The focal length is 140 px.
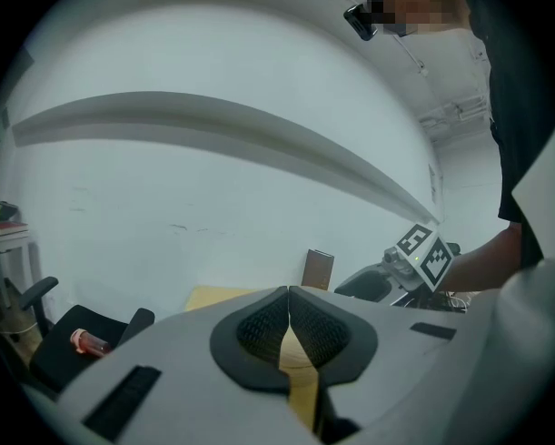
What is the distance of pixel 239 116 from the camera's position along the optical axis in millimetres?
491

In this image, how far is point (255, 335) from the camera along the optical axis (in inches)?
2.67

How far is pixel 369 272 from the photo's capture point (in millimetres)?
219

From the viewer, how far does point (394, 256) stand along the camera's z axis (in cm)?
18.1

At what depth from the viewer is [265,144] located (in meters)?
0.62

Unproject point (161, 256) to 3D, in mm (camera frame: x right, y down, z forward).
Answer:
(-482, 138, 467)

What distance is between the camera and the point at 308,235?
70.4cm

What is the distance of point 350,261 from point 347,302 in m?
0.89

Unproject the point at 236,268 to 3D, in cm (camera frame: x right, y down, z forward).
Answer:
(-18.2, 20.6, 58.1)

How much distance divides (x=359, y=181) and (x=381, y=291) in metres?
0.88

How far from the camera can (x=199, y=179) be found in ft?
1.72

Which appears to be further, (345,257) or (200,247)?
(345,257)

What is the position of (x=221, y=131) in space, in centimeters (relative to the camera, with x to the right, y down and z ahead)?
(-26.5, -42.2, 54.7)

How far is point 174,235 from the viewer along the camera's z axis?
1.606 feet

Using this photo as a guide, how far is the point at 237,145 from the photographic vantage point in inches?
22.70

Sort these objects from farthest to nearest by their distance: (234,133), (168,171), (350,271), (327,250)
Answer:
1. (350,271)
2. (327,250)
3. (234,133)
4. (168,171)

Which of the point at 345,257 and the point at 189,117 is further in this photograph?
the point at 345,257

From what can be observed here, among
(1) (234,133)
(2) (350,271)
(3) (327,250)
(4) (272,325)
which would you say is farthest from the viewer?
(2) (350,271)

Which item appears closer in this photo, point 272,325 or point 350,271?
point 272,325

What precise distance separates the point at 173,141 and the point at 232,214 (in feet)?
1.40

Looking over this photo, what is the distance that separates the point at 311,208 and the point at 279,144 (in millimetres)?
376

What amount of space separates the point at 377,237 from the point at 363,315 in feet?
3.77

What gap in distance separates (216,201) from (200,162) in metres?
0.19
